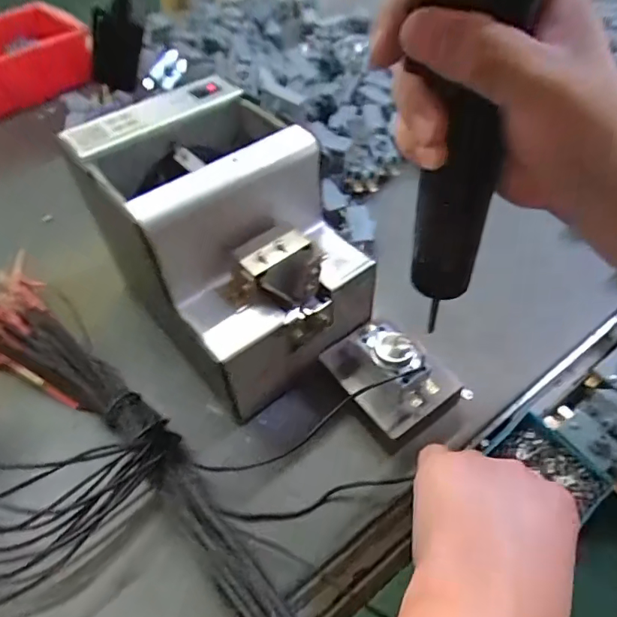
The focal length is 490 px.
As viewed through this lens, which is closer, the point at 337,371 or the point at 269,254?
the point at 269,254

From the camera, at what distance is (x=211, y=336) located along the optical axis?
0.948 ft

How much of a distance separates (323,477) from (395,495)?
0.153 feet

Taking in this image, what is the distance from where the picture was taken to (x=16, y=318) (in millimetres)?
376

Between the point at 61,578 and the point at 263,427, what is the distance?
14.5 cm

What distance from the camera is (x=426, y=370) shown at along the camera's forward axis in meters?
0.32

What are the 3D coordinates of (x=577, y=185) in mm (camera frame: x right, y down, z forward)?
(110, -50, 199)

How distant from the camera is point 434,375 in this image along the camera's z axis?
320 mm

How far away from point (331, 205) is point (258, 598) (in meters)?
0.31

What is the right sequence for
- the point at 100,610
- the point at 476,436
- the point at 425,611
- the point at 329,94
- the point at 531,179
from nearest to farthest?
the point at 425,611
the point at 531,179
the point at 100,610
the point at 476,436
the point at 329,94

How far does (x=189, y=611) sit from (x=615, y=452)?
28.7 centimetres

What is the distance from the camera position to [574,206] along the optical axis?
21.0 centimetres

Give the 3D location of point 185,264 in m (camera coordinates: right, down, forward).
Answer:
(-0.074, -0.027, 0.296)

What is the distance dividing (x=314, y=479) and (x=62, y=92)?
54.5 cm

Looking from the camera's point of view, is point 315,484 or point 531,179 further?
point 315,484

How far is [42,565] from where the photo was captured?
0.28 meters

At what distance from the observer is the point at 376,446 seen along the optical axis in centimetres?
32.4

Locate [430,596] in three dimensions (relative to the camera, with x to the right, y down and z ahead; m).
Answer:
(0.047, 0.111, 0.188)

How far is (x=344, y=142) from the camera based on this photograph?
1.504 feet

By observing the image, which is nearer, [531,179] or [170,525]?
[531,179]

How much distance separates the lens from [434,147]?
0.644 feet

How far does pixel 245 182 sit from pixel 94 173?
96 mm

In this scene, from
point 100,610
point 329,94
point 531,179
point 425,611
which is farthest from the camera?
point 329,94
